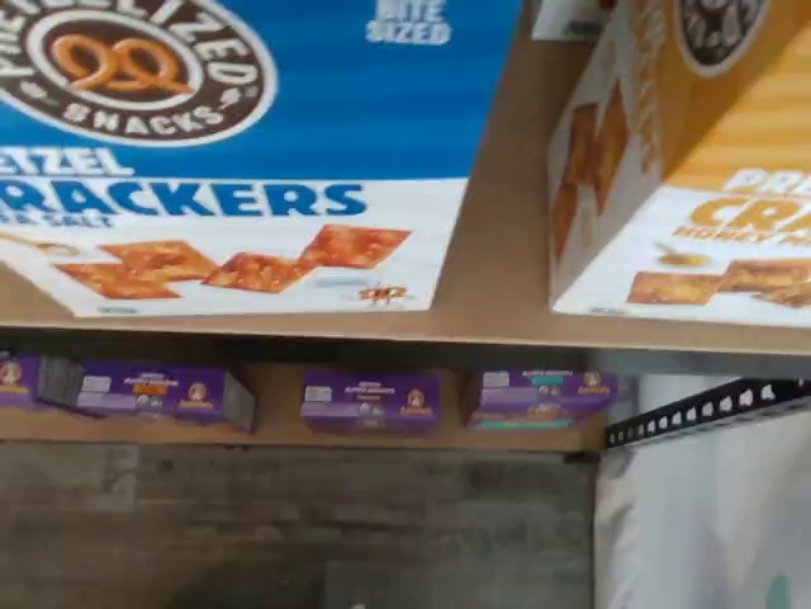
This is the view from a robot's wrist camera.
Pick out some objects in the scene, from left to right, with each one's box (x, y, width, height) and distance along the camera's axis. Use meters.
1. blue pretzel cracker box: [0, 0, 520, 317], 0.173 m
2. purple snack box: [0, 357, 82, 53], 0.754 m
3. purple snack box: [76, 362, 179, 69], 0.756 m
4. purple snack box: [300, 372, 140, 62], 0.759 m
5. purple snack box: [469, 369, 148, 61], 0.768 m
6. yellow pretzel cracker box: [547, 0, 264, 326], 0.178 m

